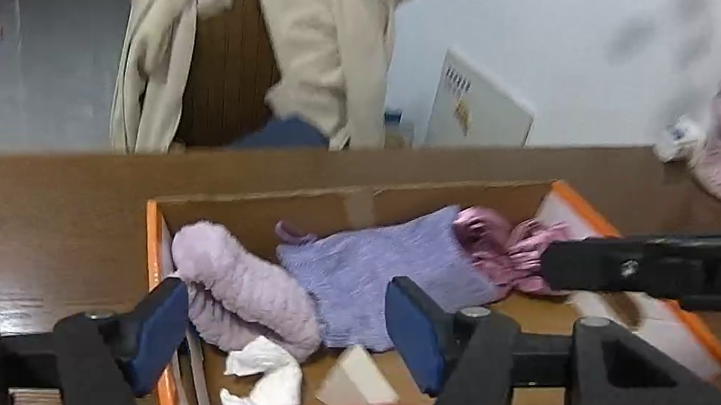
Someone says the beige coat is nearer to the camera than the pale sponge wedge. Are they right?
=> no
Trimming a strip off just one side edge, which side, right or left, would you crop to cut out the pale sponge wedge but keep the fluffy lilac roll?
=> right
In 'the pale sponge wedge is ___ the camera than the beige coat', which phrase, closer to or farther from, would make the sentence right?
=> closer to
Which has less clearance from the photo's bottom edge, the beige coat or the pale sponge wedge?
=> the pale sponge wedge
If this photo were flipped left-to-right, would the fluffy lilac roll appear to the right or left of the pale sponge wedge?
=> right
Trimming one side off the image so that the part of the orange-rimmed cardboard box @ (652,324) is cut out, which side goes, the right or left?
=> right
